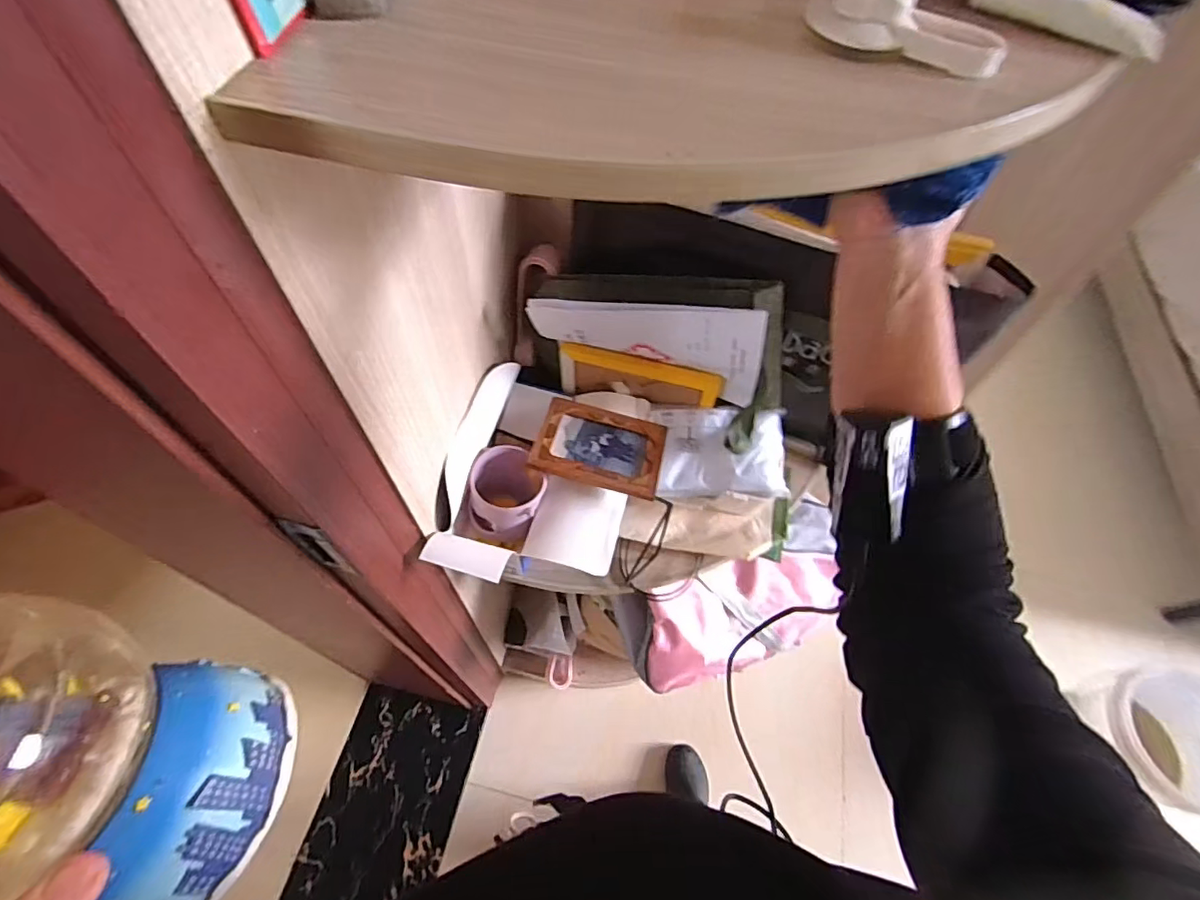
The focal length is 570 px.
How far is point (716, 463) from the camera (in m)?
0.723
